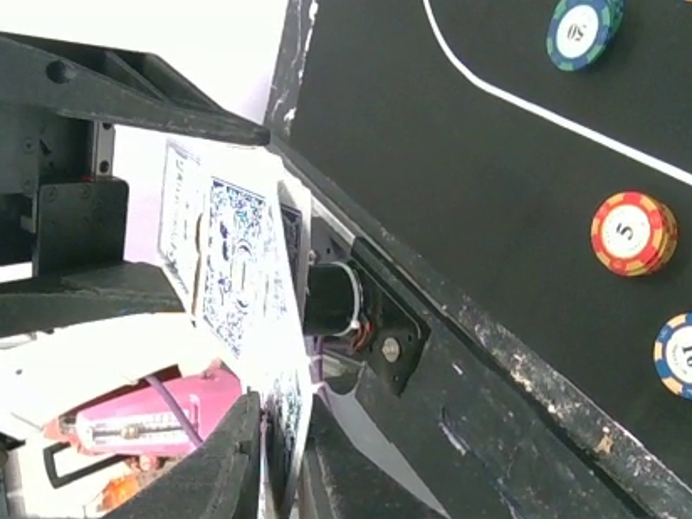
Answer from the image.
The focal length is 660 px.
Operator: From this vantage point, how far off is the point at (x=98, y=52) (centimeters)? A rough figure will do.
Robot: 27 cm
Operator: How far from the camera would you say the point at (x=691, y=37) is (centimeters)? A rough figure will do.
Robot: 34 cm
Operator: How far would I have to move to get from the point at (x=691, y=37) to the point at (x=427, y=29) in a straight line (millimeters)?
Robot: 208 mm
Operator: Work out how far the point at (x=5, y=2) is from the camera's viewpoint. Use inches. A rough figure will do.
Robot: 24 in
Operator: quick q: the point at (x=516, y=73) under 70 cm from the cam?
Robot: yes
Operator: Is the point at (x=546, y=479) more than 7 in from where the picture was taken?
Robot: yes
